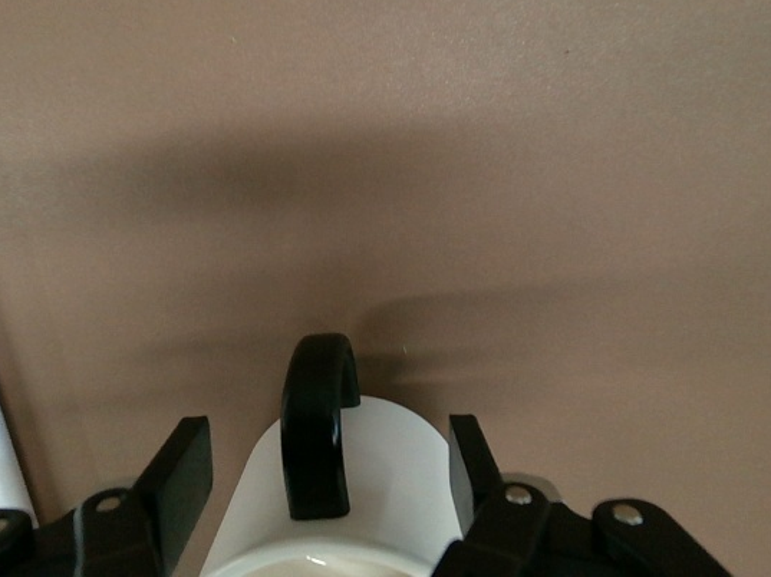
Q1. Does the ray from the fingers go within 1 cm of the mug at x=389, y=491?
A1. no

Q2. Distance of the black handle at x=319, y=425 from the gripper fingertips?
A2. 19 mm

